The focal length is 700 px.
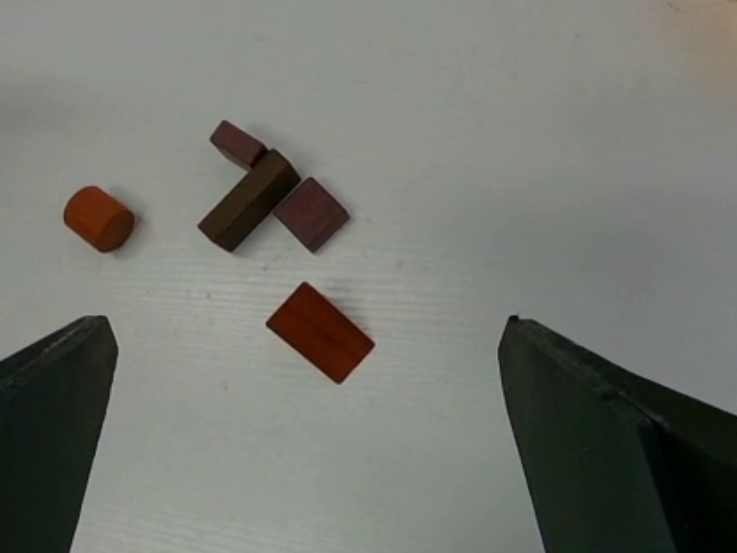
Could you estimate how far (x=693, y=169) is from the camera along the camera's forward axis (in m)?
0.370

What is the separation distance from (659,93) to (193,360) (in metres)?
0.289

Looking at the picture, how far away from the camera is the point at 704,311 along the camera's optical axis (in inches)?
14.10

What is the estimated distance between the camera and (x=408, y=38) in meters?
0.400

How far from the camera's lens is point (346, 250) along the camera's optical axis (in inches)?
15.13

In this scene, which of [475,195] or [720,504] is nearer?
[720,504]

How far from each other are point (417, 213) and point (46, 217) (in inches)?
8.81

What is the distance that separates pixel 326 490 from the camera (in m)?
0.365

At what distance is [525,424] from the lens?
13.6 centimetres

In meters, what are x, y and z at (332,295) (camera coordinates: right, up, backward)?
(-0.020, -0.010, -0.381)

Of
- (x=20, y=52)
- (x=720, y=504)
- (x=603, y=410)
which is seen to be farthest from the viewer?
(x=20, y=52)

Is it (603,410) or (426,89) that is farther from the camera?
(426,89)

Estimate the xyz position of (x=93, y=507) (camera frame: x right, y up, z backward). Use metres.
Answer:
(-0.151, -0.127, -0.377)

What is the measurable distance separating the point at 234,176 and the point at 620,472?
33.4 centimetres

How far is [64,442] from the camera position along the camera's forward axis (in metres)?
0.117

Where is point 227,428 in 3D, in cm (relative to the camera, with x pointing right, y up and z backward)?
(-7.6, -8.1, -37.6)

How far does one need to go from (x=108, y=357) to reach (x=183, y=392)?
0.246 meters

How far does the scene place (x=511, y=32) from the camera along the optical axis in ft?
1.291

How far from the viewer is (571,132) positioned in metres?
0.380

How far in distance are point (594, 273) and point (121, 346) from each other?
0.259 meters

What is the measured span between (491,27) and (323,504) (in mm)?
276

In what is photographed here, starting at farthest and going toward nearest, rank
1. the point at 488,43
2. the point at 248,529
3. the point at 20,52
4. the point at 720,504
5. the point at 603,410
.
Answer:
the point at 20,52, the point at 488,43, the point at 248,529, the point at 603,410, the point at 720,504

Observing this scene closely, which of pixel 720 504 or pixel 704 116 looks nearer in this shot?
pixel 720 504
